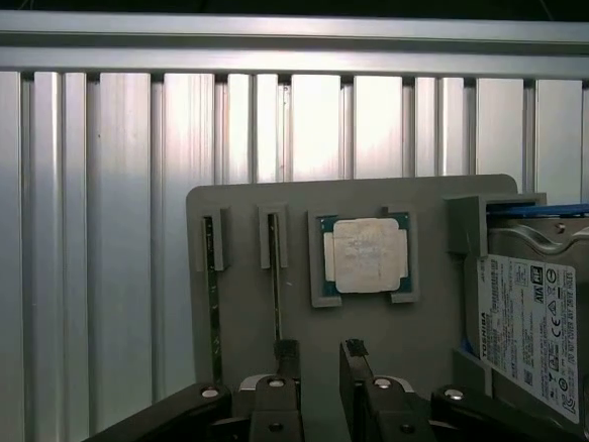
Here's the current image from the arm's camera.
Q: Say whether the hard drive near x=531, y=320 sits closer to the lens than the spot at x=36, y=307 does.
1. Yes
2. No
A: 1
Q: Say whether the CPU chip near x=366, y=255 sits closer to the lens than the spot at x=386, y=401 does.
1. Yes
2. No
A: 2
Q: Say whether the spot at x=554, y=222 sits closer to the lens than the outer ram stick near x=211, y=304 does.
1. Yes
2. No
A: 1
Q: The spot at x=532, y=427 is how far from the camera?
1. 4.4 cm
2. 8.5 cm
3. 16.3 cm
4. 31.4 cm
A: 2
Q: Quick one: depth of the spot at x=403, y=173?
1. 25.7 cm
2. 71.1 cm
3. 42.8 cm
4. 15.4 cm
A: 1
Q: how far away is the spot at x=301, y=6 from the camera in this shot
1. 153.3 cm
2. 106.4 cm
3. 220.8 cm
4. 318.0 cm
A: 2
